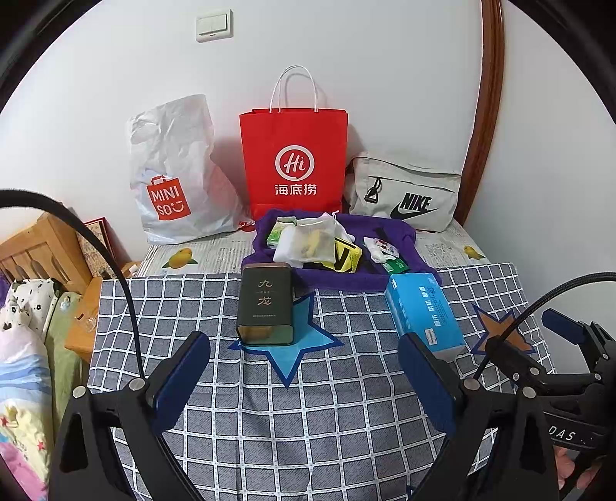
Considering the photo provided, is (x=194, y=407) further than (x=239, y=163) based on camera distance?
No

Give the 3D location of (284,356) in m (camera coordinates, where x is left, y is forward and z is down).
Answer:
(0.029, 0.333, 0.131)

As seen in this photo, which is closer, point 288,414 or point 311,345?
point 288,414

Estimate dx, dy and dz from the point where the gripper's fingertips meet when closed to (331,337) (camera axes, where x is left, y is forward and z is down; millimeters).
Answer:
(-43, 225, 73)

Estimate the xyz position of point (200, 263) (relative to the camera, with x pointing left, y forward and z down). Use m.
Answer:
(0.219, 0.470, -0.009)

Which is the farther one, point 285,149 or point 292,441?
point 285,149

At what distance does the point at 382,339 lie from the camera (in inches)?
13.83

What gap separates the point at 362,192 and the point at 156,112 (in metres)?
0.484

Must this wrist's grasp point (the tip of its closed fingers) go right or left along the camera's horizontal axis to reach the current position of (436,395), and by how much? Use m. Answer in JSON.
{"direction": "right", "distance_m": 0.050}

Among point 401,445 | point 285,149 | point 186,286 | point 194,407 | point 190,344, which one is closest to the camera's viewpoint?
point 190,344

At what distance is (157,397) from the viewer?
2.39 inches

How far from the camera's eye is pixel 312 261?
1.397ft

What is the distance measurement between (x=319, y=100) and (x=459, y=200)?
604mm

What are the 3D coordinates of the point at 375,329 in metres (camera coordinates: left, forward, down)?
(-0.118, 0.365, 0.100)

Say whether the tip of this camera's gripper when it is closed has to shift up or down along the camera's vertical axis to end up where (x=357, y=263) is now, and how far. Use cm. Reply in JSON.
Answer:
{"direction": "up", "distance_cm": 4.4}

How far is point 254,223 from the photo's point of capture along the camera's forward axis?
578 mm

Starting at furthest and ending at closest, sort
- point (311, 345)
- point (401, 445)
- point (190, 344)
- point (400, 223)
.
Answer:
1. point (400, 223)
2. point (311, 345)
3. point (401, 445)
4. point (190, 344)

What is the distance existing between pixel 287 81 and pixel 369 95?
0.214 metres

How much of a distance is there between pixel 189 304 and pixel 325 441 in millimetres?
314

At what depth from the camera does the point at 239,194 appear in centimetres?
55.2

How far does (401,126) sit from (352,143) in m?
0.160

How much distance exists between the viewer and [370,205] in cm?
54.4

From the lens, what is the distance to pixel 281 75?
1.396 ft

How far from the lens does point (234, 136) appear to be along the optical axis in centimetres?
52.3

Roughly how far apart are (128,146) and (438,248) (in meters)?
0.736

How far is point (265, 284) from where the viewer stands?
0.350m

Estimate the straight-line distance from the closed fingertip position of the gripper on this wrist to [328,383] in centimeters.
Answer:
21.2
